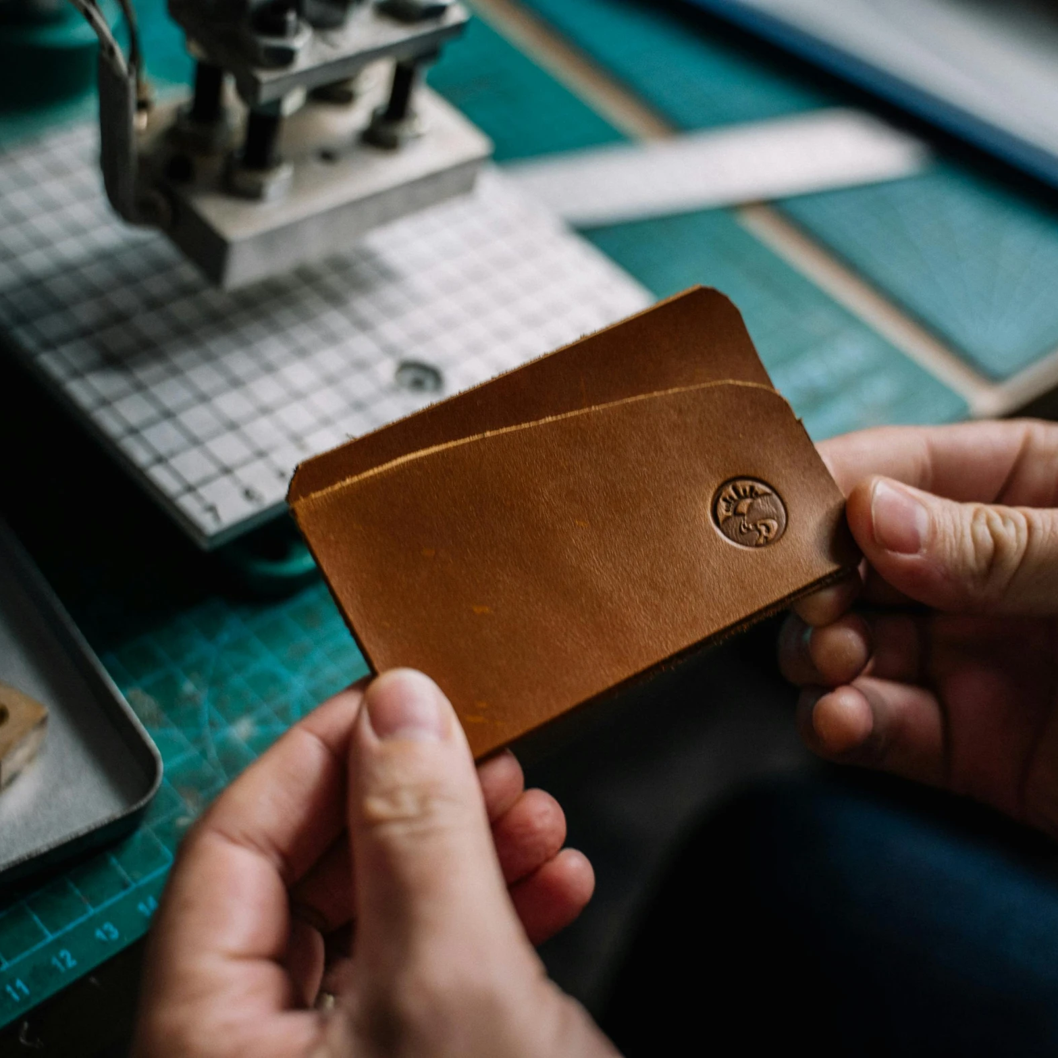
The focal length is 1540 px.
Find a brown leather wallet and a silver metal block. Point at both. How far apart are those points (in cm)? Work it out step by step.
Brown leather wallet: pixel (578, 520), depth ≈ 29.8 cm
Silver metal block: pixel (326, 191), depth ≈ 35.1 cm
Gap across the image ≈ 9.3 cm
Depth gap = 35.1 - 29.8 = 5.3 cm
Distance = √(gap across the image² + depth gap²) = √(9.3² + 5.3²) = 10.7 cm
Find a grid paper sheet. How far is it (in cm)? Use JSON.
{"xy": [251, 341], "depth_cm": 37.2}
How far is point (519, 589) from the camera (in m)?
0.292
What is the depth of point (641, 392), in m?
0.314
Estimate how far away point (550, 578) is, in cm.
29.4
